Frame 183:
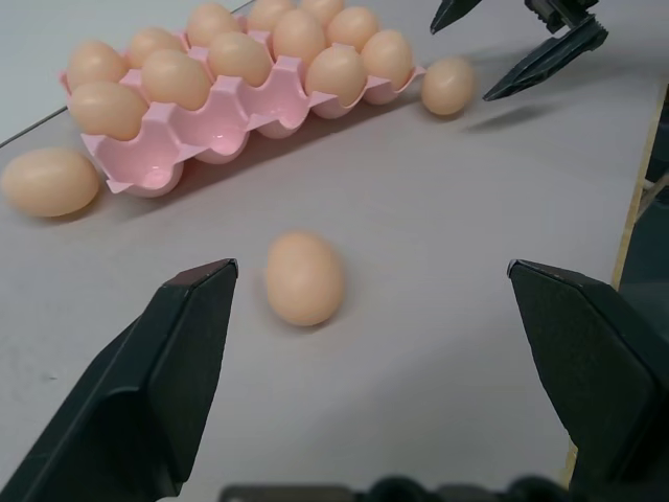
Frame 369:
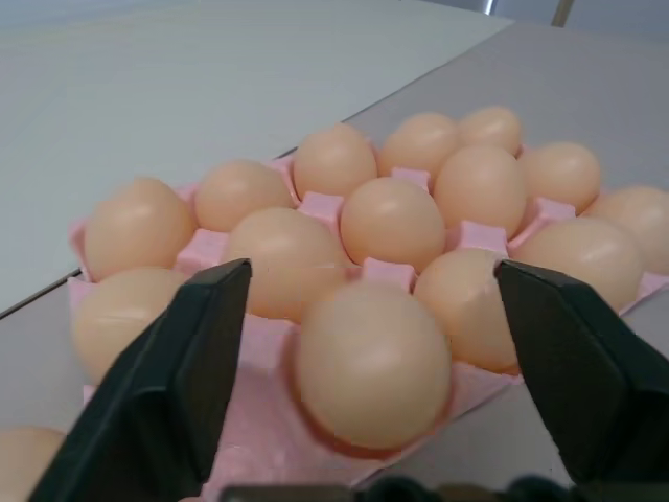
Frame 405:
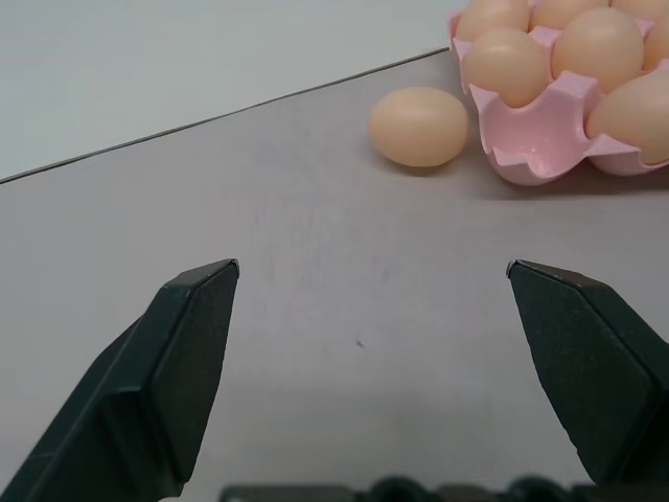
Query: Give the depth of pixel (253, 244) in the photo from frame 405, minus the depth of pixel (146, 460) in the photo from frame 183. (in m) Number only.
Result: 0.128
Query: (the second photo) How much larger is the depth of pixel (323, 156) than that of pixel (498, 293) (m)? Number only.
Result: 0.066
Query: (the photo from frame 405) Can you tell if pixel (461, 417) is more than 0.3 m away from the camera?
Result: no
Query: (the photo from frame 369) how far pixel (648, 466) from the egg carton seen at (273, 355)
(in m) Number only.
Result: 0.084
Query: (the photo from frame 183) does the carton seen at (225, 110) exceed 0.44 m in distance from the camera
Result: no
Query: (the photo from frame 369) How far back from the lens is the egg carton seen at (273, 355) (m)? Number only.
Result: 0.115
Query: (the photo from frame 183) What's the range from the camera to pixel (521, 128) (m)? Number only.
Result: 0.304
